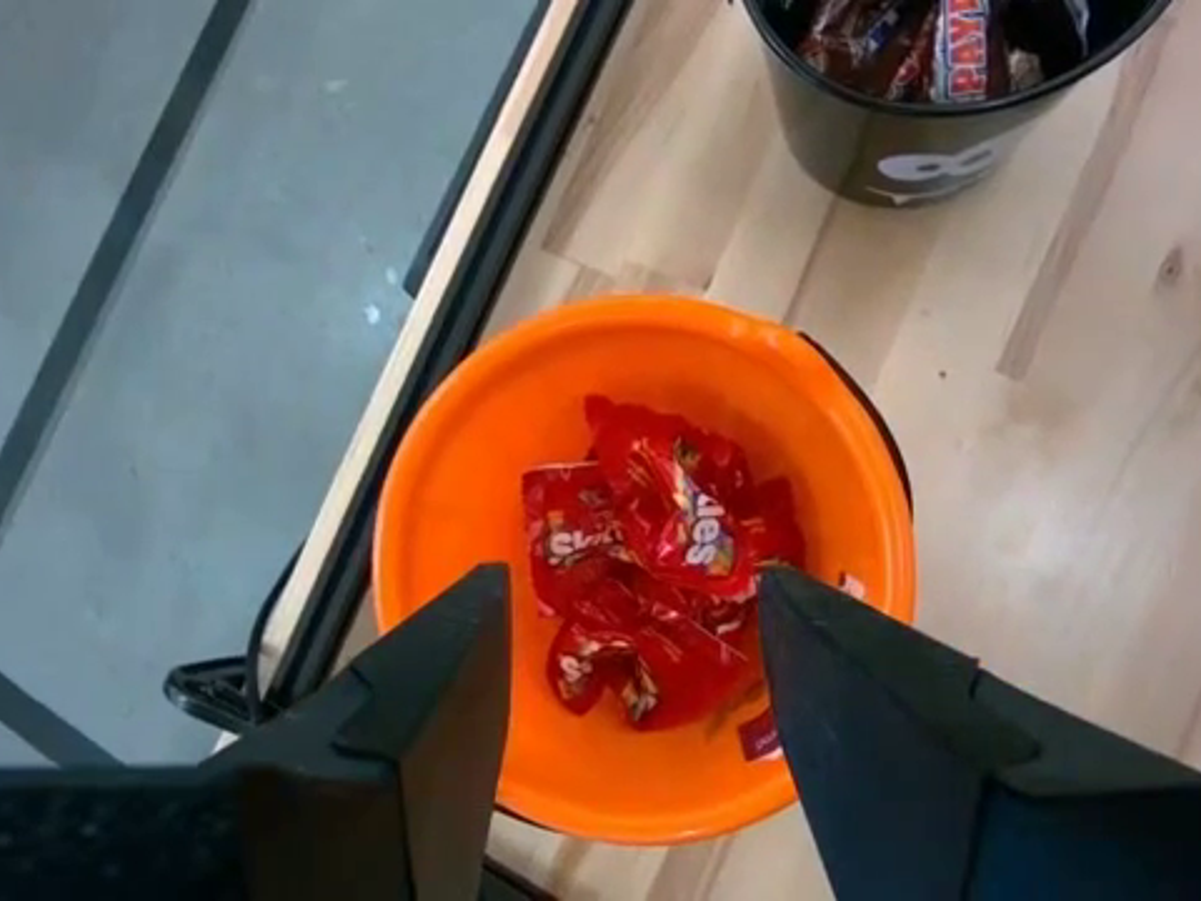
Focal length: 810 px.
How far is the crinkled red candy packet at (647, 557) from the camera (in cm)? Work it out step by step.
True size ≈ 11.6 cm
Endpoints: (588, 708), (698, 429)
Size in the image = √((698 - 588)² + (708 - 429)²) = 300 px
Distance = focal length × true size / size in the image = 810 × 11.6 / 300 = 31.3 cm
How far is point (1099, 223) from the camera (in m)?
0.35
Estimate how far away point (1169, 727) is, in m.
0.32
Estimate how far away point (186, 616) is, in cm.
137.4
